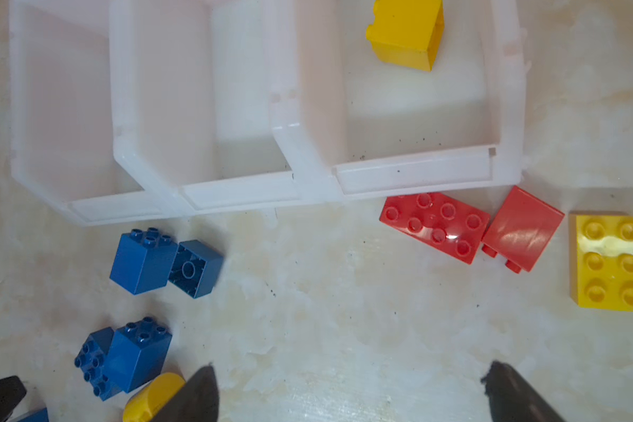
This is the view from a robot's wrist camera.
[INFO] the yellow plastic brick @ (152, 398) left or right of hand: Left
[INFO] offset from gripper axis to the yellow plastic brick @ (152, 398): Left 0.157 m; down 0.175 m
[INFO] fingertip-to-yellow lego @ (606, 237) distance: 0.178 m
